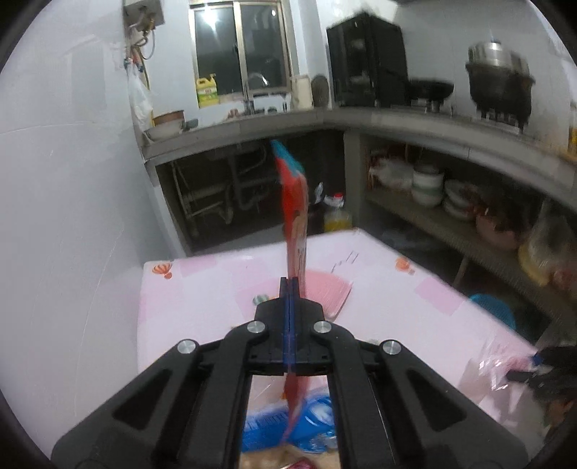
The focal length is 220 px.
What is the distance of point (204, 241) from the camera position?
1532mm

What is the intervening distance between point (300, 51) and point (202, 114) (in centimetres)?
91.2

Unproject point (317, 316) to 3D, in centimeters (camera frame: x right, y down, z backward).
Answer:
(1.2, 3.7, -8.9)

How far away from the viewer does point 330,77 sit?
124.7 cm

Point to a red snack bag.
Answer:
[296, 223]

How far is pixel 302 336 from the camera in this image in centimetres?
7.8

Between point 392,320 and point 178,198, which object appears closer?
point 392,320

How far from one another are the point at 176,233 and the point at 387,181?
1.121m

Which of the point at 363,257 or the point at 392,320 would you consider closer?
the point at 392,320

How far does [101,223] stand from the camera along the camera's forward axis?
0.346 metres

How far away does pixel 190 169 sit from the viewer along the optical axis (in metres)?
1.343

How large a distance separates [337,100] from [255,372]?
1.623m

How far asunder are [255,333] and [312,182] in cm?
147.4

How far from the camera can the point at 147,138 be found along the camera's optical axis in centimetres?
82.1

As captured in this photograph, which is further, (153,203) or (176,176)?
(176,176)

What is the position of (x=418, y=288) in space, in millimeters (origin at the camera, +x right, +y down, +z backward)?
(251, 115, -372)

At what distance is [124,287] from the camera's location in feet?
1.258

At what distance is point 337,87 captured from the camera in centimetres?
127.5
